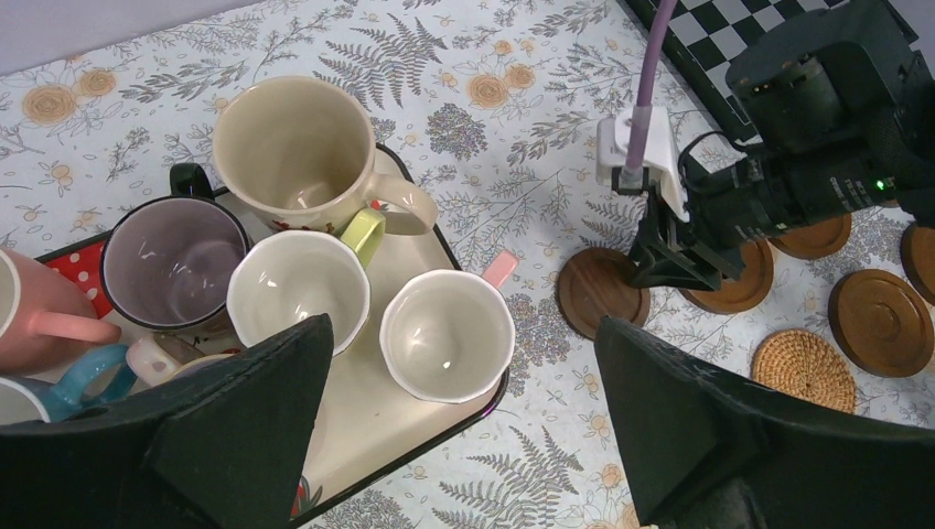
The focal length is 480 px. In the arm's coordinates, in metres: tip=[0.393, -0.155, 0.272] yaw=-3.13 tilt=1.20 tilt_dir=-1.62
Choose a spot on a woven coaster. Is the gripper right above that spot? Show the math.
Woven coaster: at (799, 366)
Where the gripper would land: (416, 388)
Gap right in the picture ≈ 0.363 m
Gap up in the picture ≈ 0.024 m
Picture right, in the arm's axes = (cos(yaw), sin(yaw)) = (cos(-3.13), sin(-3.13)) = (-1.000, -0.012)
Picture up, in the arm's axes = (-sin(yaw), cos(yaw)) = (0.012, -1.000)
Move = gap right × picture right + gap up × picture up = 0.363 × (-1.000, -0.012) + 0.024 × (0.012, -1.000) = (-0.363, -0.028) m
New position = tip + move = (0.393, -0.155) + (-0.363, -0.028) = (0.030, -0.183) m
Length of the move = √((-0.363)² + (-0.028)²) = 0.364 m
Lined up (within 0.02 m)? 0.364 ≥ 0.02, so no
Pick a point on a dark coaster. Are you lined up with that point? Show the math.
Dark coaster: at (741, 292)
Where the gripper would land: (416, 388)
Gap right in the picture ≈ 0.308 m
Gap up in the picture ≈ 0.092 m
Picture right, in the arm's axes = (cos(yaw), sin(yaw)) = (cos(-3.13), sin(-3.13)) = (-1.000, -0.012)
Picture up, in the arm's axes = (-sin(yaw), cos(yaw)) = (0.012, -1.000)
Move = gap right × picture right + gap up × picture up = 0.308 × (-1.000, -0.012) + 0.092 × (0.012, -1.000) = (-0.307, -0.096) m
New position = tip + move = (0.393, -0.155) + (-0.307, -0.096) = (0.086, -0.251) m
Length of the move = √((-0.307)² + (-0.096)²) = 0.322 m
Lined up (within 0.02 m)? 0.322 ≥ 0.02, so no
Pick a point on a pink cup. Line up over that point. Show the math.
Pink cup: at (53, 327)
Where the gripper would land: (416, 388)
Gap right in the picture ≈ -0.218 m
Gap up in the picture ≈ 0.023 m
Picture right, in the arm's axes = (cos(yaw), sin(yaw)) = (cos(-3.13), sin(-3.13)) = (-1.000, -0.012)
Picture up, in the arm's axes = (-sin(yaw), cos(yaw)) = (0.012, -1.000)
Move = gap right × picture right + gap up × picture up = -0.218 × (-1.000, -0.012) + 0.023 × (0.012, -1.000) = (0.218, -0.020) m
New position = tip + move = (0.393, -0.155) + (0.218, -0.020) = (0.611, -0.175) m
Length of the move = √(0.218² + (-0.020)²) = 0.219 m
Lined up already (within 0.02 m)? 0.219 ≥ 0.02, so no
